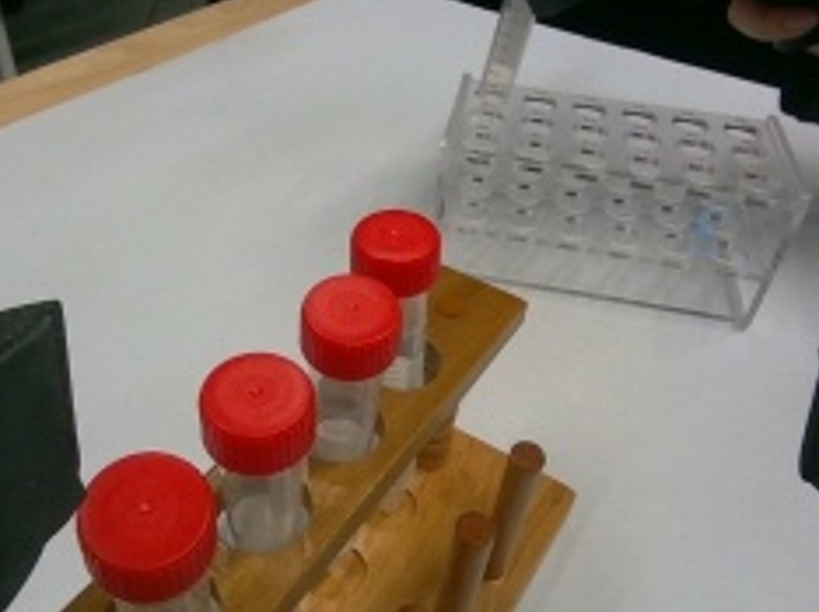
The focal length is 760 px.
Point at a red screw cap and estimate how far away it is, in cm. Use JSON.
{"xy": [397, 236], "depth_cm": 17.5}
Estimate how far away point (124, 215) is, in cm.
40.8
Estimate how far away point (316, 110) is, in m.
0.510
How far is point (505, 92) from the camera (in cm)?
37.7
